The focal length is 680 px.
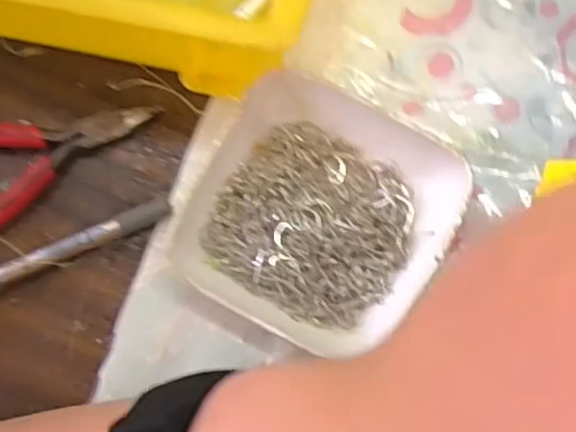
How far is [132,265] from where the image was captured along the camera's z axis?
0.283 metres

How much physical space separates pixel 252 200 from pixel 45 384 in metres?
0.118

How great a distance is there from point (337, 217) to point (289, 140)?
0.126 ft

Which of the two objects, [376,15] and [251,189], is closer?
[251,189]

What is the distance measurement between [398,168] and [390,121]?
0.021m

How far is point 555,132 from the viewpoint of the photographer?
0.302 m

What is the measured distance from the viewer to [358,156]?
290 millimetres

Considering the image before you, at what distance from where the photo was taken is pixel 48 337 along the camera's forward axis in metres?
0.277

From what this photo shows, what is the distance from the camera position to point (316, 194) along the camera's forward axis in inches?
10.96

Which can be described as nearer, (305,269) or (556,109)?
(305,269)

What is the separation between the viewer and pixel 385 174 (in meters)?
0.289

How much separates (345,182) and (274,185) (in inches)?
1.14

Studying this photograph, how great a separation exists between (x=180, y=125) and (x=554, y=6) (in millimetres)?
167

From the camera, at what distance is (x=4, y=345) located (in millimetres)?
275

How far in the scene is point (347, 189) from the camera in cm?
28.2

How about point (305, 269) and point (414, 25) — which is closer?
point (305, 269)

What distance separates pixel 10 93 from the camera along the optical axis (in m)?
0.287

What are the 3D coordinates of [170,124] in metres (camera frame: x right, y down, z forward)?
(-0.052, -0.040, 0.292)

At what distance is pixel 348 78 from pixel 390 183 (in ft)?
0.162

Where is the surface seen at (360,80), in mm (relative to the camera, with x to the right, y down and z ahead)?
(30, -58, 300)

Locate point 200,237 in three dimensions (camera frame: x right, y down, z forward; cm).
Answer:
(-3.6, 0.9, 27.1)
